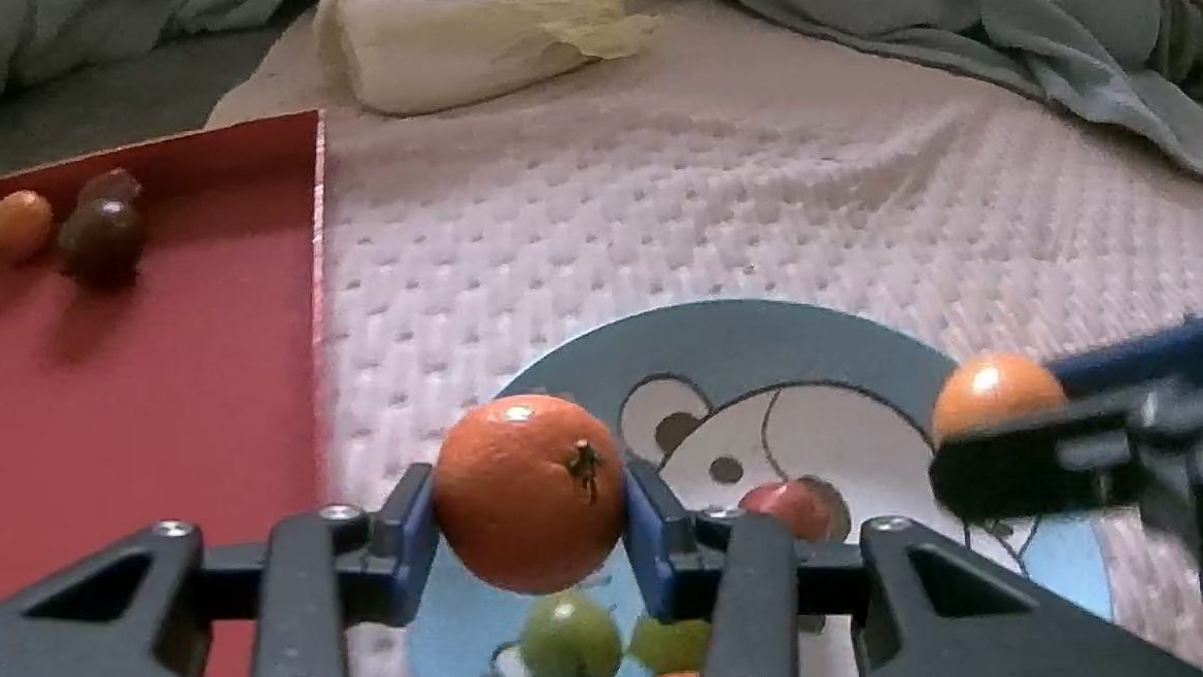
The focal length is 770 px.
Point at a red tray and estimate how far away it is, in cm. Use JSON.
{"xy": [102, 403], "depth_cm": 25.2}
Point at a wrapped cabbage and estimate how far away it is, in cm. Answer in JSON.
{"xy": [473, 42], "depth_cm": 39.7}
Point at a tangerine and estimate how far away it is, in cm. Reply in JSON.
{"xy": [529, 485], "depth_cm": 13.2}
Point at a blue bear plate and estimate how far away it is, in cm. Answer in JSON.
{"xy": [874, 341], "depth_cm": 24.2}
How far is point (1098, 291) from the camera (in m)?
0.301
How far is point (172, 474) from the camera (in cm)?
22.9
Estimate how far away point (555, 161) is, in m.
0.371
